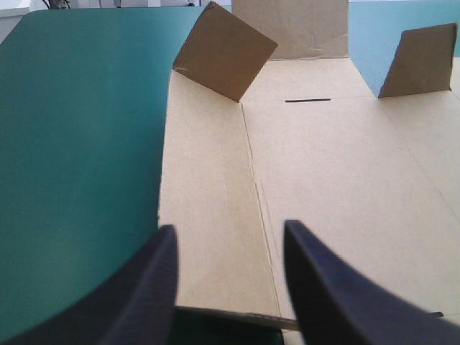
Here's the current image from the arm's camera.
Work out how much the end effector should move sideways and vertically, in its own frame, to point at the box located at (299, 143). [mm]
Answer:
right: 84, down: 60
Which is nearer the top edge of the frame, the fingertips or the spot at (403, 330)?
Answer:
the fingertips
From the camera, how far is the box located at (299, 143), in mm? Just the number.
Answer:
408
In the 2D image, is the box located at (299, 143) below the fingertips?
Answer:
no
